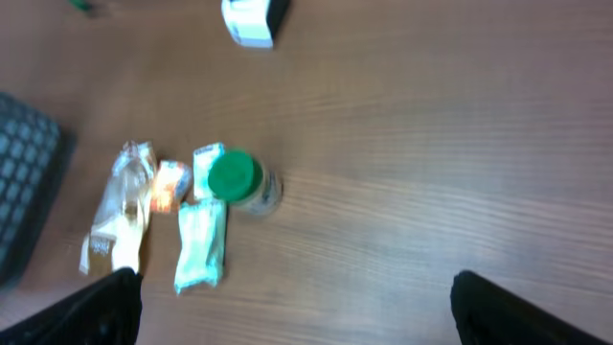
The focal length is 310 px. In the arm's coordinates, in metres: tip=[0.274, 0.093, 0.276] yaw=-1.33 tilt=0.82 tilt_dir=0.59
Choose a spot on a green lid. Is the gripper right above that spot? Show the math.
Green lid: at (235, 175)
Spot straight below the gripper: (391, 279)
Offset right in the picture: about -0.164 m
Offset up in the picture: about 0.115 m
Picture right, in the arm's axes = (cos(yaw), sin(yaw)) = (cos(-1.33), sin(-1.33)) = (0.238, -0.971)
Picture up, in the arm's axes = (-sin(yaw), cos(yaw)) = (0.971, 0.238)
Move = offset right * picture right + offset up * picture up = -0.164 * (0.238, -0.971) + 0.115 * (0.971, 0.238) = (0.073, 0.187) m
New position = tip + move = (0.274, 0.093) + (0.073, 0.187) = (0.347, 0.280) m
Distance to move = sqrt(0.073^2 + 0.187^2) = 0.201 m
Lined up (within 0.02 m)? 0.201 >= 0.02, so no
